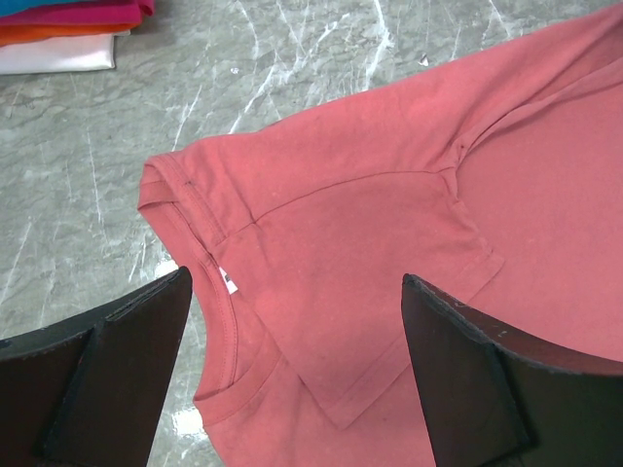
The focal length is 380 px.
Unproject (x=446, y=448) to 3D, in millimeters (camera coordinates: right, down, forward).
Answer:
(36, 56, 100)

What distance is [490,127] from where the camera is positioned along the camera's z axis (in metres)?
0.34

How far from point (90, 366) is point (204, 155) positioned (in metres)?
0.28

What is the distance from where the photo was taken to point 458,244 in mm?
325

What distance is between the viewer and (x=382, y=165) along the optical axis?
332mm

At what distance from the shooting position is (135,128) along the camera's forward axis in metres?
0.34

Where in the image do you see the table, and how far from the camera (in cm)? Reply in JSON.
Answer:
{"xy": [321, 58], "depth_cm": 35.5}

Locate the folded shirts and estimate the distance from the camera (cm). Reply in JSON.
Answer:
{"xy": [68, 34], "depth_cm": 33.5}

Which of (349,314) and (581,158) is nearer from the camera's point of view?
(349,314)

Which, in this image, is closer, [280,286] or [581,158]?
[280,286]

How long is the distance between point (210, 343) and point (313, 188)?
156 millimetres

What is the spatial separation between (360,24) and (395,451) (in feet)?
1.24

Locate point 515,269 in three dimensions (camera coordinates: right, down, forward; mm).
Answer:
(175, 29, 322)

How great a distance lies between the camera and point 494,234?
327mm

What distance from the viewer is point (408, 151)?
1.091 ft

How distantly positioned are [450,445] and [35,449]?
0.09 m

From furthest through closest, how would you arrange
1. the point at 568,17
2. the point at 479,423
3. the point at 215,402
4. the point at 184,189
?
the point at 568,17
the point at 184,189
the point at 215,402
the point at 479,423

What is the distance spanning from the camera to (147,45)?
355 mm

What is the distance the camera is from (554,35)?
0.35 meters
